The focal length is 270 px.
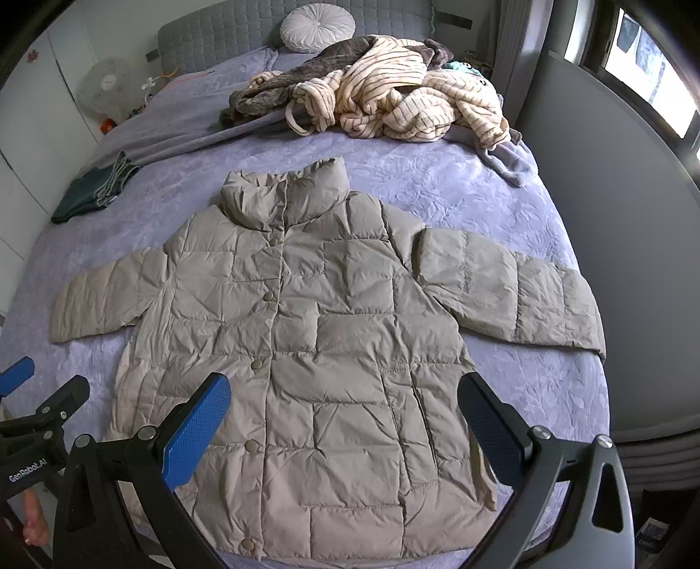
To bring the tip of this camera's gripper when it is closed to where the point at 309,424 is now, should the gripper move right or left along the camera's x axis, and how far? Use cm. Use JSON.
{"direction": "left", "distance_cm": 4.0}

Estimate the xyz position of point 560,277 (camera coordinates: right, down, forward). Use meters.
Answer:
(0.398, -0.043, 0.378)

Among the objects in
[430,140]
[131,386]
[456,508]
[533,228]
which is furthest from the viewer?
[430,140]

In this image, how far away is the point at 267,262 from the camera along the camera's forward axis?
39.4 centimetres

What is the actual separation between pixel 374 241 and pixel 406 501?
1.180 ft

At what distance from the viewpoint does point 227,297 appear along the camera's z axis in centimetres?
37.3

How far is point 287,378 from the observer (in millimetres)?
306

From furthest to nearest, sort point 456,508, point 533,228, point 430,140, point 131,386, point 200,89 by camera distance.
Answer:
point 200,89, point 430,140, point 533,228, point 131,386, point 456,508

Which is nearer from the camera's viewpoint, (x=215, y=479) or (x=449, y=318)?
(x=215, y=479)

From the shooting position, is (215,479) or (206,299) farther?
(206,299)

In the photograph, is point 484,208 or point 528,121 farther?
point 528,121

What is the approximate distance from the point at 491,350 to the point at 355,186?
38.1cm

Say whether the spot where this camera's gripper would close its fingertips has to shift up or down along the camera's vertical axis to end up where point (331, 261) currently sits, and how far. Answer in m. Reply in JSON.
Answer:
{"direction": "up", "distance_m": 0.094}

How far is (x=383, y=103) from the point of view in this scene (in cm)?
51.8

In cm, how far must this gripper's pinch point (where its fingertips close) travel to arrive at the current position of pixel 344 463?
19.7

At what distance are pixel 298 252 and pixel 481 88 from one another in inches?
24.96

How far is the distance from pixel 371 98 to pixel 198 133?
53.0 cm

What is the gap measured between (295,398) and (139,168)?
891 millimetres

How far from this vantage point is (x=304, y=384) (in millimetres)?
302

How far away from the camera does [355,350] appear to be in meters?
0.32

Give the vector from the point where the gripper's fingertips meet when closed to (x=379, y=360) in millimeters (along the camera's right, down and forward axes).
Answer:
(41, 35, 188)

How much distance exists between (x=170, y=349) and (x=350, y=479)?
1.007 feet

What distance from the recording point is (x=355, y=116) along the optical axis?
1.833 feet

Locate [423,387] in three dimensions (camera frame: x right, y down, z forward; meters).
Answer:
(0.095, 0.104, 0.305)

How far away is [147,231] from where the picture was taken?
1.586ft

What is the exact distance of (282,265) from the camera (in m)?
0.39

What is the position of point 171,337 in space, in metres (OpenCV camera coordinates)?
(-0.260, 0.054, 0.345)
